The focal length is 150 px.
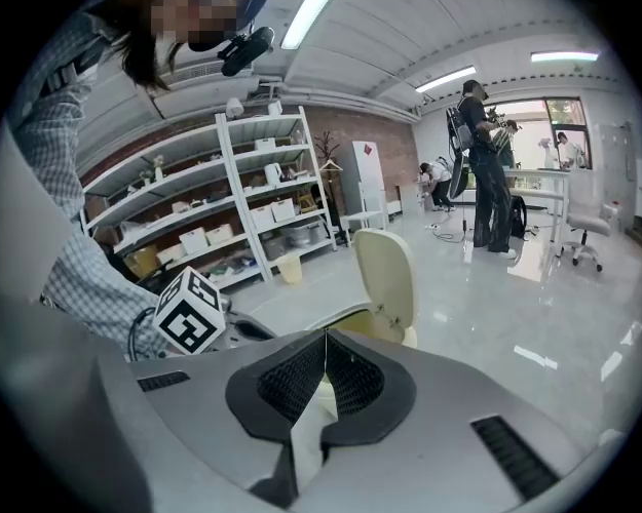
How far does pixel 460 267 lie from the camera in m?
1.055

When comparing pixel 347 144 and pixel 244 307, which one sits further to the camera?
pixel 347 144

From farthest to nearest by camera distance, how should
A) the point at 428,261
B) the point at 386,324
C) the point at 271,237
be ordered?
the point at 271,237 → the point at 428,261 → the point at 386,324

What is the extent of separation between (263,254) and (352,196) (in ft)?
5.892

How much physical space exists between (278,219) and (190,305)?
5.615ft

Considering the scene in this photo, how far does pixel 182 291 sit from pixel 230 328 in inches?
3.63

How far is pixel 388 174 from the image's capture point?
10.829 ft

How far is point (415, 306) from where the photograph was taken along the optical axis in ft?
0.865

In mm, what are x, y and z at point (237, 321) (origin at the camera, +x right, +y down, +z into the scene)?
(-134, 105, 223)

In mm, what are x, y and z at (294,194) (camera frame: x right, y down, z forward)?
(-415, -960, 2288)

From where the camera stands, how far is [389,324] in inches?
14.74

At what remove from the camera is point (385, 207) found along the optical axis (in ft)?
8.794

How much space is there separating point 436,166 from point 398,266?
388.0 centimetres

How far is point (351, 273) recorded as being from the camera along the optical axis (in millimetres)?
1489

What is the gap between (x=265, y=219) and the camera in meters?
1.692

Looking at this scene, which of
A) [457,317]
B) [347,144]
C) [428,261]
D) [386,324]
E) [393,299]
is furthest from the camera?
[347,144]

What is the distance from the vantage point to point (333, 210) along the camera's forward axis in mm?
2177

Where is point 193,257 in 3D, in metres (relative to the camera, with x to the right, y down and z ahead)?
(-1.340, 0.007, 1.380)

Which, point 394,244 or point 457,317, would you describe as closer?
point 394,244

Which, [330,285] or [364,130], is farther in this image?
[364,130]

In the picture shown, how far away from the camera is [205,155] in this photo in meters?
1.651

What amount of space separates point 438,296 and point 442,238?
1.214 m

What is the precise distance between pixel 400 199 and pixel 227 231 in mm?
3898
